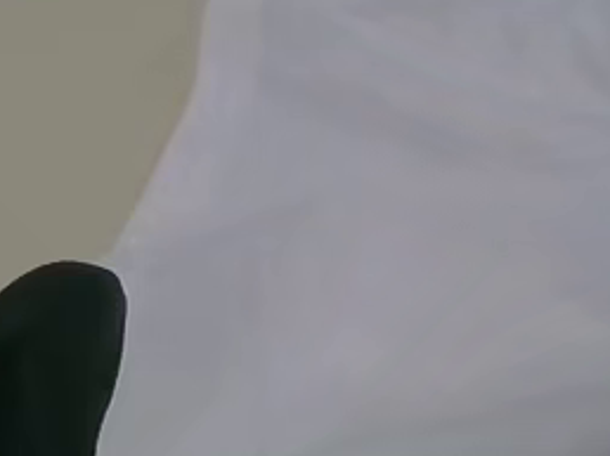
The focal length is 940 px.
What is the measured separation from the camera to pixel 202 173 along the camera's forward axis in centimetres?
34.5

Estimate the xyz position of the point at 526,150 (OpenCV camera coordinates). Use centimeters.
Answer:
(7.7, -2.7, 31.9)

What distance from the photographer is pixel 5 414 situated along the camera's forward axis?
7.4 cm

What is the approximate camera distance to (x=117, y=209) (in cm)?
34.3

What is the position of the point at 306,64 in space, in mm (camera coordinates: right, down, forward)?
(1, -66, 376)

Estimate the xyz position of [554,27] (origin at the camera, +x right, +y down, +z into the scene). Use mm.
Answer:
(98, -79, 360)

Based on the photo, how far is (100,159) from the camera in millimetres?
364

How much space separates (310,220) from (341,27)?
0.356 feet

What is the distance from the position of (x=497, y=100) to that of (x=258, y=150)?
0.294 feet

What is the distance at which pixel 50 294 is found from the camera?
0.089 metres

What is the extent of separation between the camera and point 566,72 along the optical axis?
342 mm

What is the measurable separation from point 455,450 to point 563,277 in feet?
0.221

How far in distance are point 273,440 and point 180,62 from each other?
19.2 centimetres

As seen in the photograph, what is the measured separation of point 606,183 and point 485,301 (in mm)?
61

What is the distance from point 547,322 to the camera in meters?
0.272

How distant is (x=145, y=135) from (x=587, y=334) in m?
0.190

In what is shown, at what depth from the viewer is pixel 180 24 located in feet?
1.372

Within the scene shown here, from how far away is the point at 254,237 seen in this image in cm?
31.8
